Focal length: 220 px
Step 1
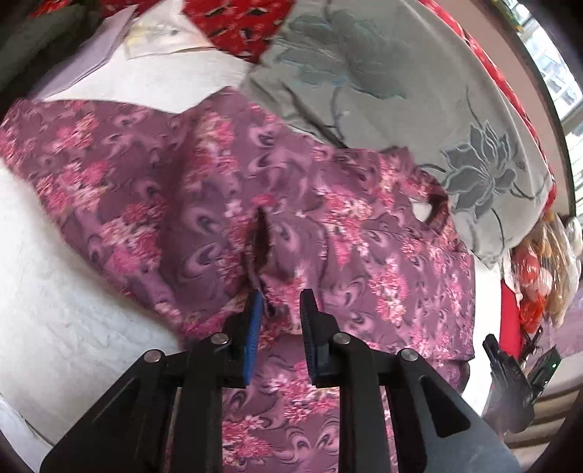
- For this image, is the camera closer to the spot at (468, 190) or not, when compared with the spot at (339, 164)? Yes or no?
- No.
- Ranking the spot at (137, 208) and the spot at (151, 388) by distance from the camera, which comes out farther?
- The spot at (137, 208).
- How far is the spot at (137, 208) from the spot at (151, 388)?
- 141 millimeters.
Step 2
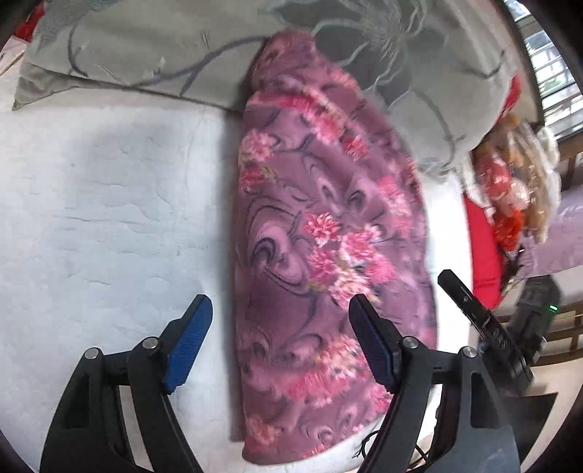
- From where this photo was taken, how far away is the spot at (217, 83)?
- 152 millimeters.
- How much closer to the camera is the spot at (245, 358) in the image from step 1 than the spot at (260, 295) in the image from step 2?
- 50 millimeters.
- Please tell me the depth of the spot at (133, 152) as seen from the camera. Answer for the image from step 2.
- 124 millimeters.
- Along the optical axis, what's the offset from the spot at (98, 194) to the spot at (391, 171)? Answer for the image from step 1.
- 123 millimeters.
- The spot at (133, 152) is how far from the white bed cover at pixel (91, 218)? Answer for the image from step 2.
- 54 millimeters.
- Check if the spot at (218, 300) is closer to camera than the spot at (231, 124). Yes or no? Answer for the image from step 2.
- Yes.
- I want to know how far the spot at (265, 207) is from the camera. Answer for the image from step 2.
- 128 millimeters.
